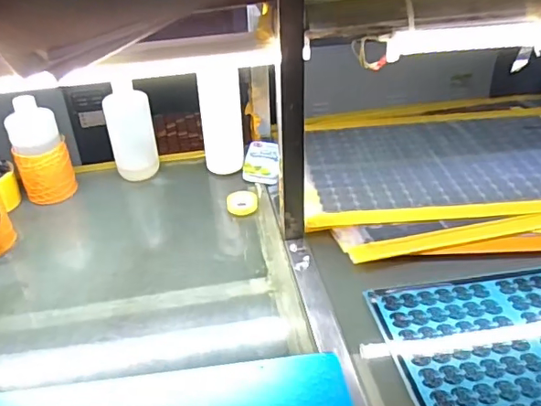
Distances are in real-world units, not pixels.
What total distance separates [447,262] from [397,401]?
8.95 inches

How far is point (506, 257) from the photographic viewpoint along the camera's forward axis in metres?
0.692

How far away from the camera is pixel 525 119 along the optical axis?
96.7 centimetres

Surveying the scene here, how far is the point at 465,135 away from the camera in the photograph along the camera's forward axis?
0.938 m

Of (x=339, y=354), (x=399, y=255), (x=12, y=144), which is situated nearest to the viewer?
(x=339, y=354)

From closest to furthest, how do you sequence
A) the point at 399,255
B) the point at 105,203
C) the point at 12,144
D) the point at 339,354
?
the point at 339,354 < the point at 399,255 < the point at 12,144 < the point at 105,203

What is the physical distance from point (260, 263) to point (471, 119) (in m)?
0.552

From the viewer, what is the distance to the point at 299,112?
630 mm

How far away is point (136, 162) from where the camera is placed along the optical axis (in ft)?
2.784

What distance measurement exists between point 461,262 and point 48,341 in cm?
51.9

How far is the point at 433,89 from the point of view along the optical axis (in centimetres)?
175.5

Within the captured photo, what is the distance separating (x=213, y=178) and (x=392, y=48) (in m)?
0.402

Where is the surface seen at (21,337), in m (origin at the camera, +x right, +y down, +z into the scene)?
(-0.294, 0.159, 0.595)

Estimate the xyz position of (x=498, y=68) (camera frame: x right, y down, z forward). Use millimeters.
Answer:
(711, -421, 1654)

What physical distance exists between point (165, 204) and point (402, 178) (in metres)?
0.398

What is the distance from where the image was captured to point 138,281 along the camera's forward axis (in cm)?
66.5

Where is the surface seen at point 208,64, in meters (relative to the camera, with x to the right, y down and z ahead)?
(-0.095, -0.214, 0.792)

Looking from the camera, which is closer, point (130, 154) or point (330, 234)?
point (330, 234)

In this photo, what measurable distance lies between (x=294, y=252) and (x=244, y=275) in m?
0.077

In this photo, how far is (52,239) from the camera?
2.833ft

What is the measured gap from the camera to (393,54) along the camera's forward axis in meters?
0.599

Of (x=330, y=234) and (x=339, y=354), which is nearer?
(x=339, y=354)

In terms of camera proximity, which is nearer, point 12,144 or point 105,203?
point 12,144
